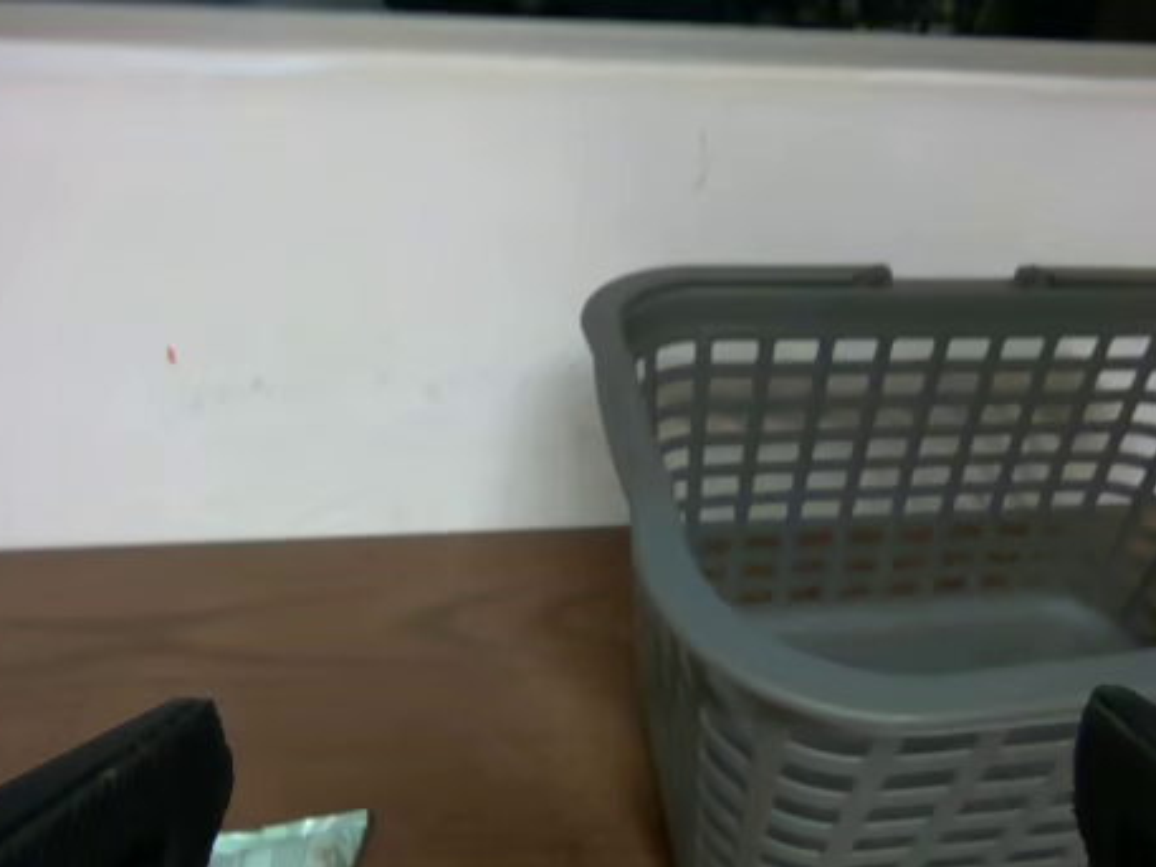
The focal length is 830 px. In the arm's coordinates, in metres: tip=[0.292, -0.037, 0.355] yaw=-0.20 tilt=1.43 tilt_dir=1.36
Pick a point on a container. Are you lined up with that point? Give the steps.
Container: pixel (911, 681)
Going straight down, the gripper lands: below the image
Error right in the image: about 0.087 m
Error up in the image: about 0.091 m
Image right, in the arm's axes = (cos(yaw), sin(yaw)) = (cos(-0.20), sin(-0.20)) = (0.980, -0.199)
Image up, in the arm's axes = (-sin(yaw), cos(yaw)) = (0.199, 0.980)
Move = error right * image right + error up * image up = 0.087 * (0.980, -0.199) + 0.091 * (0.199, 0.980) = (0.103, 0.072) m
Goal = tip + move = (0.292, -0.037) + (0.103, 0.072) = (0.395, 0.035) m
Distance to move = sqrt(0.103^2 + 0.072^2) = 0.126 m
Lined up (within 0.02 m)? 0.126 >= 0.02, so no
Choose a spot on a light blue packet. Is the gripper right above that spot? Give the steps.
Light blue packet: pixel (287, 858)
Going straight down, the gripper lands: below the image
Error right in the image: about -0.149 m
Error up in the image: about 0.174 m
Image right, in the arm's axes = (cos(yaw), sin(yaw)) = (cos(-0.20), sin(-0.20)) = (0.980, -0.199)
Image up, in the arm's axes = (-sin(yaw), cos(yaw)) = (0.199, 0.980)
Move = error right * image right + error up * image up = -0.149 * (0.980, -0.199) + 0.174 * (0.199, 0.980) = (-0.111, 0.200) m
Goal = tip + move = (0.292, -0.037) + (-0.111, 0.200) = (0.181, 0.163) m
Distance to move = sqrt((-0.111)^2 + 0.200^2) = 0.229 m
Lined up (within 0.02 m)? 0.229 >= 0.02, so no
